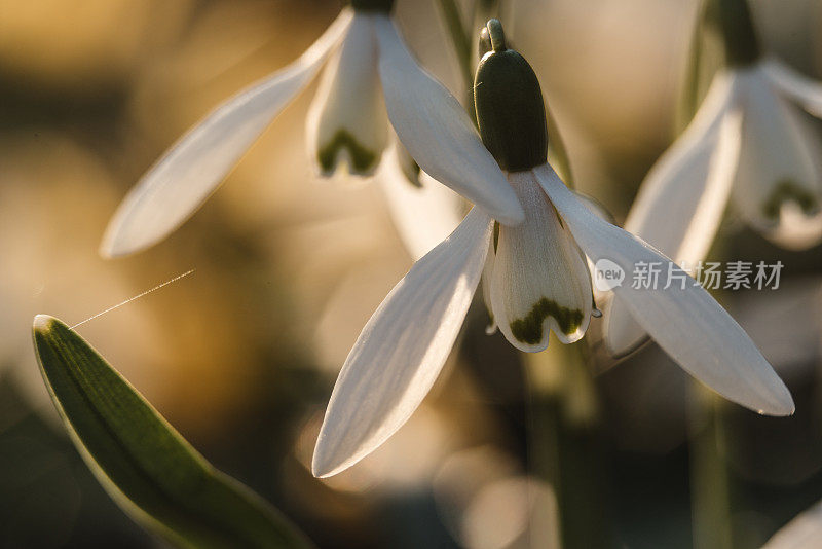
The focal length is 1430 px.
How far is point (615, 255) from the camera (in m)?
0.111
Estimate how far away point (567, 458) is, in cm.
14.3
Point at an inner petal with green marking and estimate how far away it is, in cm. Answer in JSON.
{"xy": [538, 275], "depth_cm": 11.8}
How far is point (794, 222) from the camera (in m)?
0.154
